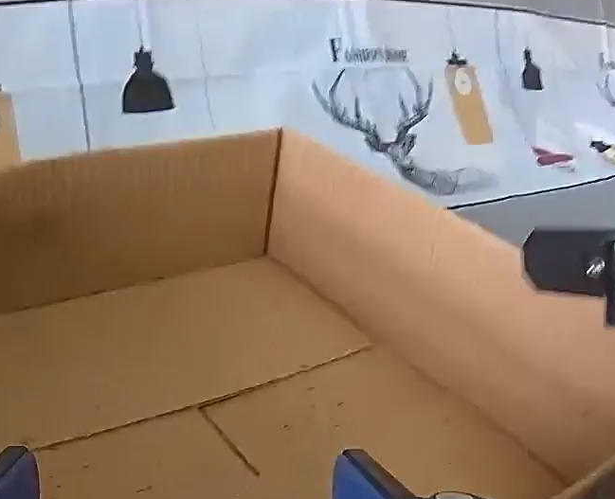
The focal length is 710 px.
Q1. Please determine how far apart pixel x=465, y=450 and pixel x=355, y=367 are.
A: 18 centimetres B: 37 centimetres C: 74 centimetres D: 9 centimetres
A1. D

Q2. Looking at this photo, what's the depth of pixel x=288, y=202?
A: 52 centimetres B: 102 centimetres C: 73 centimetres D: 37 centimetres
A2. A

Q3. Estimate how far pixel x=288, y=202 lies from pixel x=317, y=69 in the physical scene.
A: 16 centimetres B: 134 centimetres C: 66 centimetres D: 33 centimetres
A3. D

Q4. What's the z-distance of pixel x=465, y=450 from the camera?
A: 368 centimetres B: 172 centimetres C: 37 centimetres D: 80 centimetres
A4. C

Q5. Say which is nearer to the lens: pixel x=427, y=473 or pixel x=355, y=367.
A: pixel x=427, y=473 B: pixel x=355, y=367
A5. A

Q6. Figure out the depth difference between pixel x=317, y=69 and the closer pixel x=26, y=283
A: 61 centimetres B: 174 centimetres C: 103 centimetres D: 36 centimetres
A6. D

